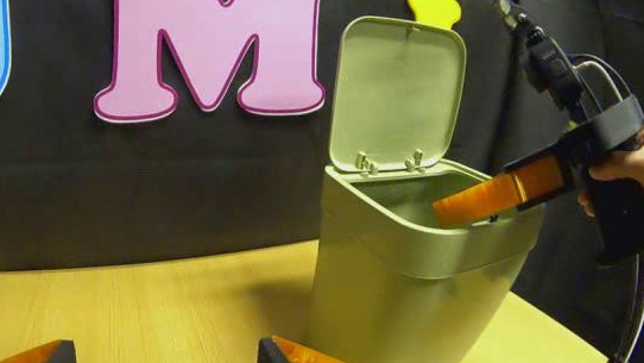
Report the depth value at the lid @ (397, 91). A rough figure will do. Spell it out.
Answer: thirty-nine centimetres
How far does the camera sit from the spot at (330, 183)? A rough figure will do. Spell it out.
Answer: thirty-seven centimetres
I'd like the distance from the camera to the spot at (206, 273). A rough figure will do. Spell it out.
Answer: fifty-five centimetres
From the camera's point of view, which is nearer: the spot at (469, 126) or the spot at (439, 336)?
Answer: the spot at (439, 336)
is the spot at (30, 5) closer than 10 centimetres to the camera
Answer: no
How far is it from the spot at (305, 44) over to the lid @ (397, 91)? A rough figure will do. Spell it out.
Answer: twelve centimetres
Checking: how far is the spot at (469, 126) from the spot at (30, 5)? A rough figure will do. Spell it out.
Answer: sixty-four centimetres
